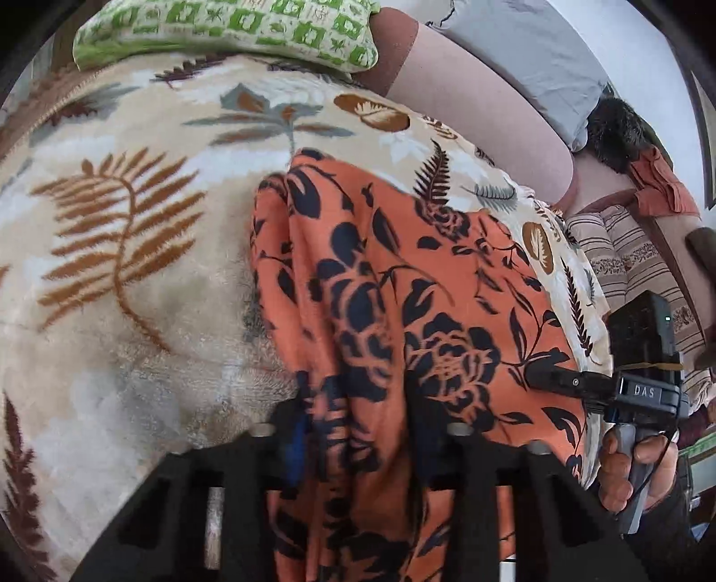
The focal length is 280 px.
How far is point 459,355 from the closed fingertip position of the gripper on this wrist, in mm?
55

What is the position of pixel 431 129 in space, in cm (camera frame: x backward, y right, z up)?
(-41.8, 13.7, 32.9)

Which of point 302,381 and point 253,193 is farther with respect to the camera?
point 253,193

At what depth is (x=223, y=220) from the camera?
0.148 m

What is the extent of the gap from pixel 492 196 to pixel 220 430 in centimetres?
48.0

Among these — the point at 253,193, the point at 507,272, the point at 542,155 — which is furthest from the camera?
the point at 542,155

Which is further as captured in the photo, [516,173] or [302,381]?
[516,173]

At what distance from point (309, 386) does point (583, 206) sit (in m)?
1.076

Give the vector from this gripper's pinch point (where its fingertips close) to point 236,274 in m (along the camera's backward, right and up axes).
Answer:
(-0.006, -0.065, 0.053)

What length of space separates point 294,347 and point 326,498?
6.1 centimetres

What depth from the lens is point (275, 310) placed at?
0.109m

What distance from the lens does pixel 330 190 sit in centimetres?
11.3

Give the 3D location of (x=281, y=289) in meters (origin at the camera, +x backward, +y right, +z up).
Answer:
(-0.113, -0.032, 0.008)

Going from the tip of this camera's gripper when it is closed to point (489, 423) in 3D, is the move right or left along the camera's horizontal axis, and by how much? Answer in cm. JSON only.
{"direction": "right", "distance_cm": 7.2}

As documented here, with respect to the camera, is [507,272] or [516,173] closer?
[507,272]

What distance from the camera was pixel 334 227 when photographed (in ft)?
0.353

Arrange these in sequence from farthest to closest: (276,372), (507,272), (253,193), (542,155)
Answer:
(542,155), (507,272), (253,193), (276,372)

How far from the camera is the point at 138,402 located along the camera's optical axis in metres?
0.079

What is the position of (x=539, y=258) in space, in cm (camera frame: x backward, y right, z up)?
(-40.0, 32.0, 8.6)

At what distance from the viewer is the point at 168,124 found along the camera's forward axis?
0.158 metres

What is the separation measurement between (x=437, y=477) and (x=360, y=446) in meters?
0.033

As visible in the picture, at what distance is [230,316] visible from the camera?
4.92 inches

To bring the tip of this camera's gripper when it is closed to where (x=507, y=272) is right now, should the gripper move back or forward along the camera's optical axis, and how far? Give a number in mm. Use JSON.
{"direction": "forward", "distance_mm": 63}

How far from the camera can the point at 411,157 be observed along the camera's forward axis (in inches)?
12.30

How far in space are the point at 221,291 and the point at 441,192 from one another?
279 millimetres

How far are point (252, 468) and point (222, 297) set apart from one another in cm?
9.0

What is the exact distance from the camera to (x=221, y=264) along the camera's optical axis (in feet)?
0.442
